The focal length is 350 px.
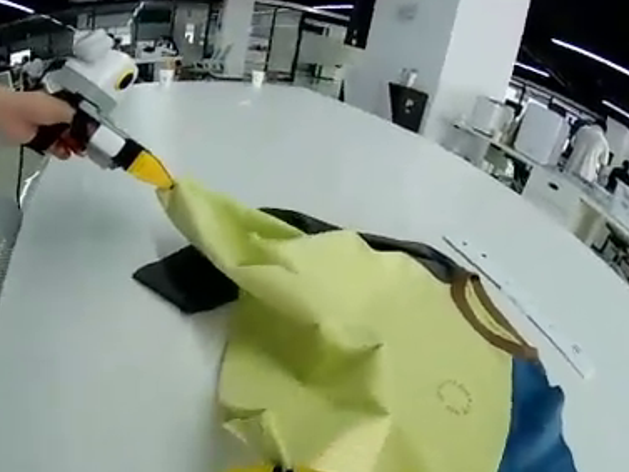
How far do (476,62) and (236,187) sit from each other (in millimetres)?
2897

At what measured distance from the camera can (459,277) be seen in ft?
1.343

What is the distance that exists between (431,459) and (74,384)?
0.258 m

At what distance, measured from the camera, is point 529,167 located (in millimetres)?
2051

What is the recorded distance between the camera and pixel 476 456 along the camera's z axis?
0.666 feet

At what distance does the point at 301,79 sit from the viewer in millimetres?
5804

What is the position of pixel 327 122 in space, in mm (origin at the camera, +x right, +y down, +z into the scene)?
(47, -362, 1083)

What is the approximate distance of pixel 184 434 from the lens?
182 mm

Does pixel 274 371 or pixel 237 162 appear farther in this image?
pixel 237 162

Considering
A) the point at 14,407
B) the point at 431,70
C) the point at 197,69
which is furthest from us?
the point at 197,69

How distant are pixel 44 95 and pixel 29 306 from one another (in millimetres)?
215

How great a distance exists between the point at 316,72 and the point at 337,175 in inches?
231.29

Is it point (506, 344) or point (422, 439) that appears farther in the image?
point (506, 344)

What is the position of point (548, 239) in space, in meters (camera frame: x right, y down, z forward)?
(0.536, -0.019, 0.687)

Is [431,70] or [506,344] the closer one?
[506,344]

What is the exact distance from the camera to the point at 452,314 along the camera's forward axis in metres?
0.348

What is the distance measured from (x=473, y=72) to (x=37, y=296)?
318.3cm

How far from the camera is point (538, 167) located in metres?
1.986

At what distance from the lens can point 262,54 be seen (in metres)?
5.507

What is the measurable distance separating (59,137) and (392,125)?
1243mm

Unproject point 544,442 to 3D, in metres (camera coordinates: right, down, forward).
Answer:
(0.210, 0.165, 0.222)

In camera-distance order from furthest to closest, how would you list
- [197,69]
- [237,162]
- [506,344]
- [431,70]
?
[197,69]
[431,70]
[237,162]
[506,344]

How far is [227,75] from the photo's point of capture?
5424mm
